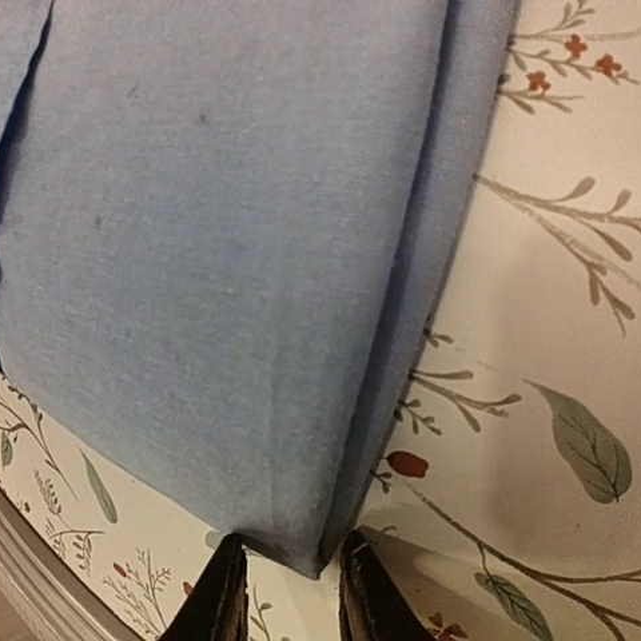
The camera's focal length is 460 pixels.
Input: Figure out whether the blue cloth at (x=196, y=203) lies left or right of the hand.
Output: Left
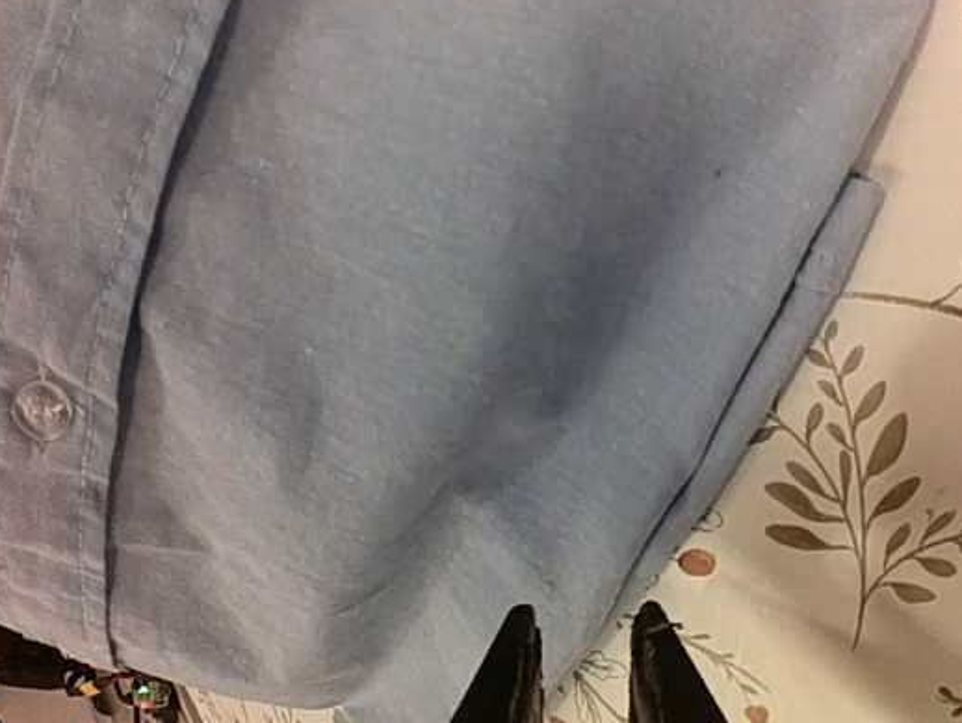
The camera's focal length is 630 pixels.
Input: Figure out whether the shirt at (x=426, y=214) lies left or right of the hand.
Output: Left
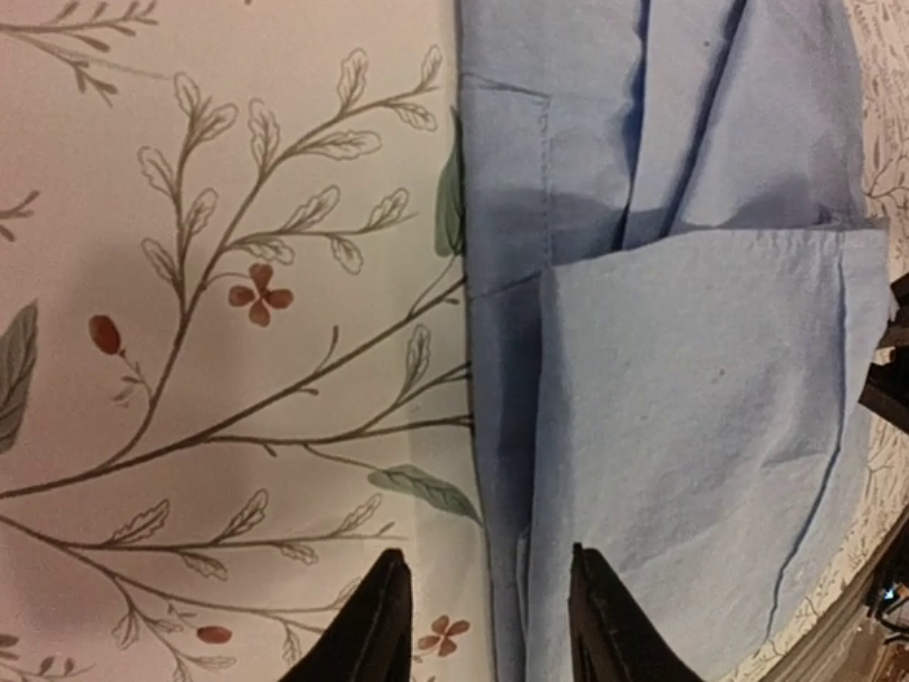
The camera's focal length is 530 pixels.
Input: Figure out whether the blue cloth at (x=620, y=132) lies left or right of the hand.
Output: Right
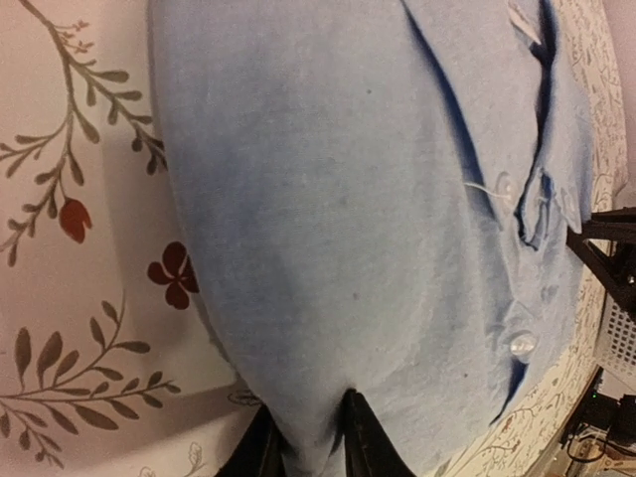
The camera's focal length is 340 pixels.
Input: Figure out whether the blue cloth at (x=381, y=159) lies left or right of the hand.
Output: Right
